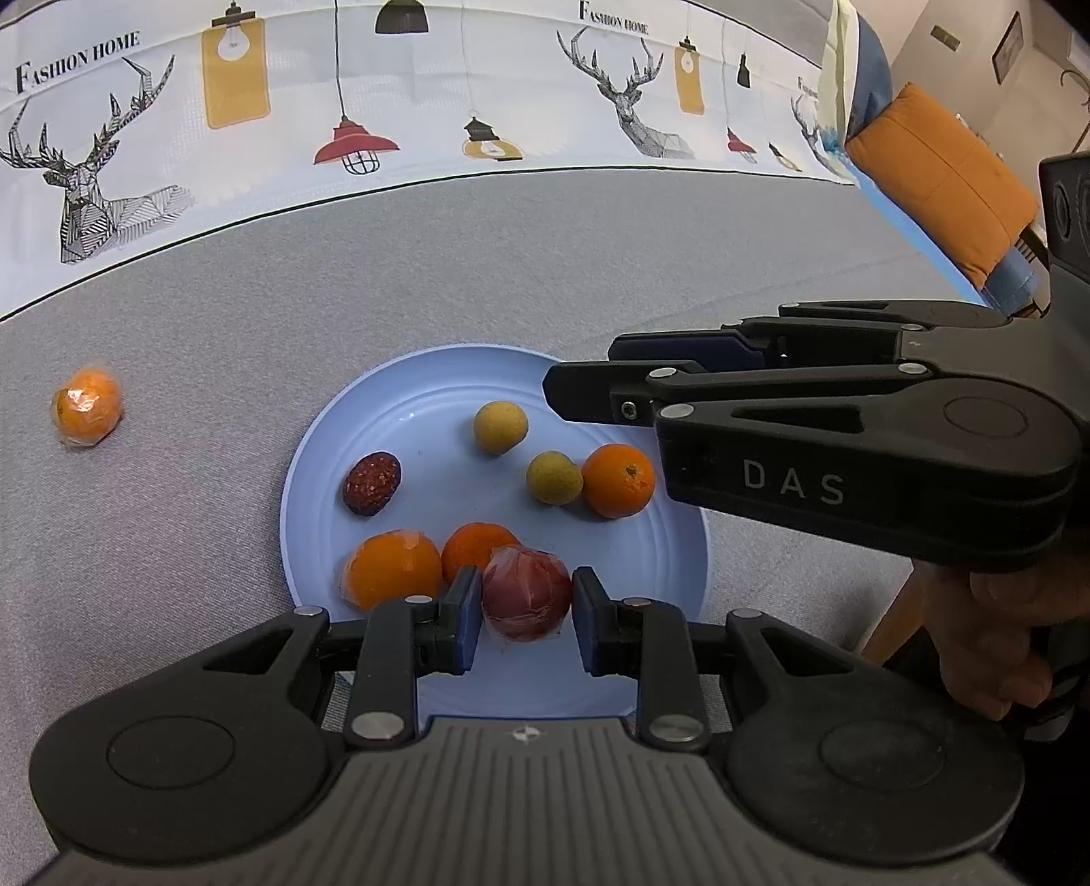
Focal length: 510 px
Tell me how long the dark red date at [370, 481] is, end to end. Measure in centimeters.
3.3 centimeters
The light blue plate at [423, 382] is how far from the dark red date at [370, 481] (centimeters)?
6.6 centimeters
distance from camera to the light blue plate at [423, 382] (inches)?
10.2 inches
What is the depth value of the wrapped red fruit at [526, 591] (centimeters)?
13.6 centimeters
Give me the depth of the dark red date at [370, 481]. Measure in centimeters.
22.0 centimeters
